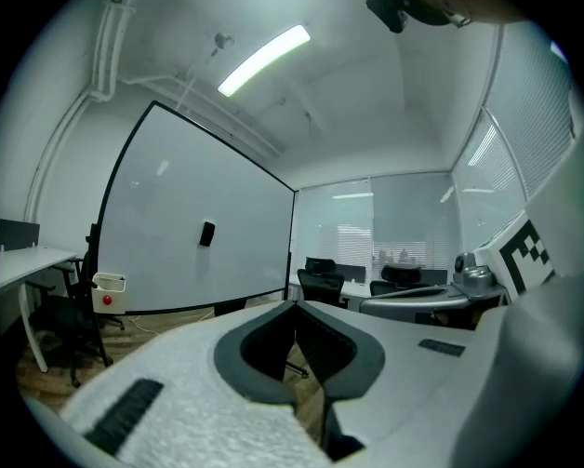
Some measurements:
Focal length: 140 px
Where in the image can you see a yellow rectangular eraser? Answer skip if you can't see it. skip
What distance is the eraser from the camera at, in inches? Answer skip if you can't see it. Approximately 23.0 inches.
